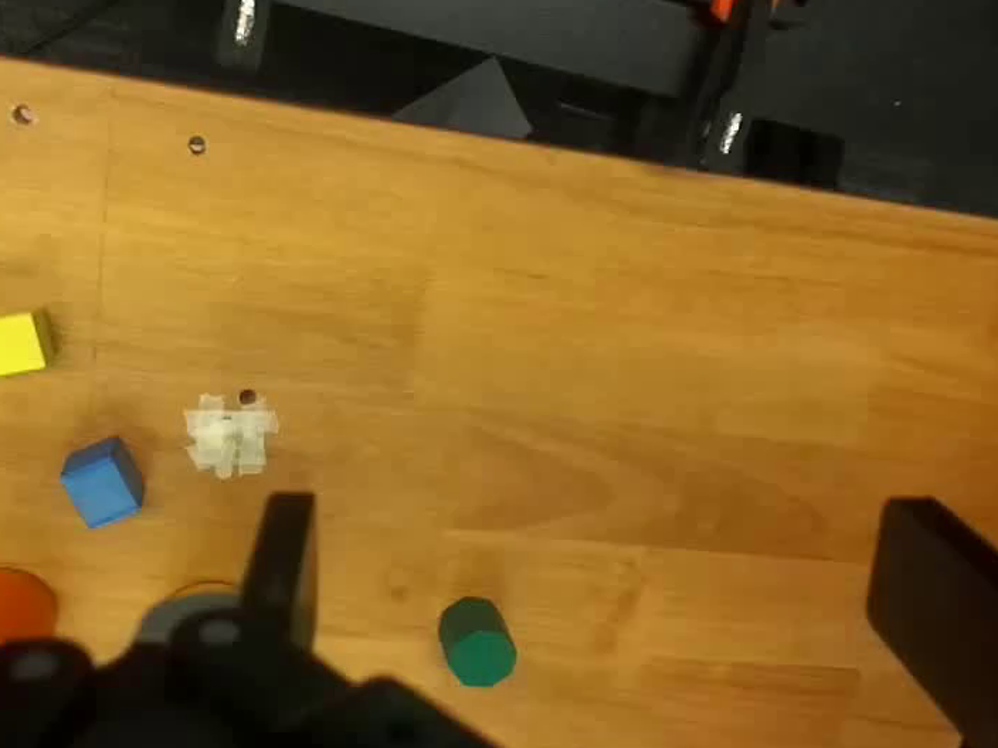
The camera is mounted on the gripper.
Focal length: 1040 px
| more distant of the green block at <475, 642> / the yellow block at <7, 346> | the green block |
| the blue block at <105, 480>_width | 3.7 centimetres |
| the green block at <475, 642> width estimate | 4.0 centimetres |
